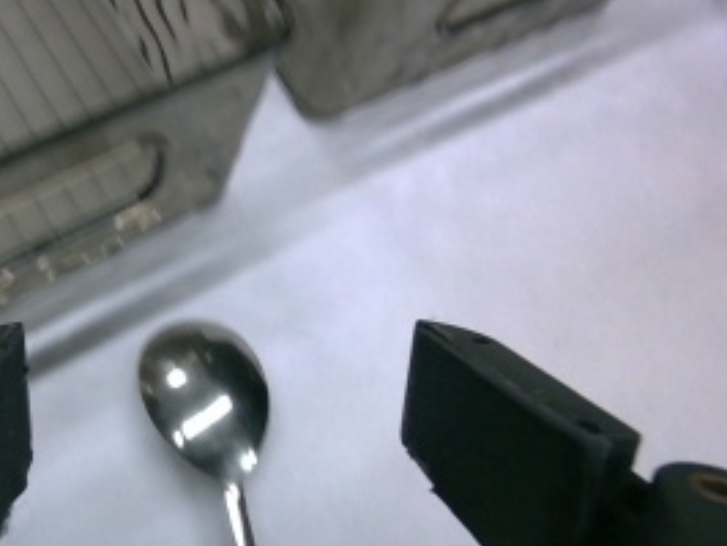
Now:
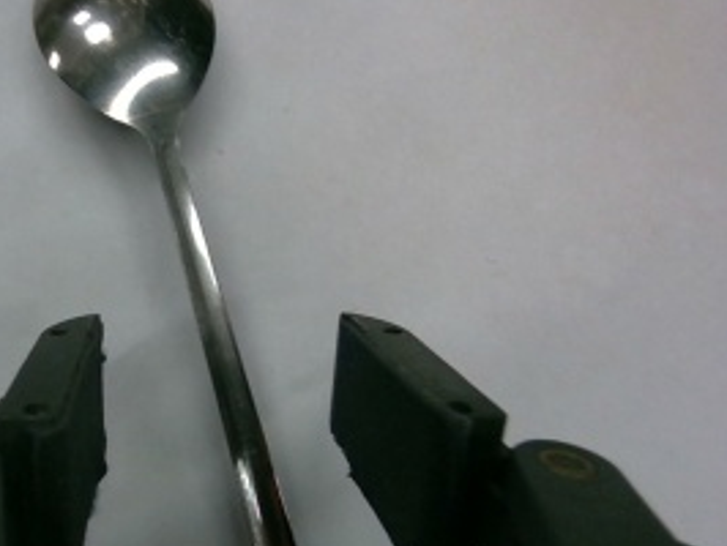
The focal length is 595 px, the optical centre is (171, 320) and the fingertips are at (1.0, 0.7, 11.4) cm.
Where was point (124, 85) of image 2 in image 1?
[191, 418]
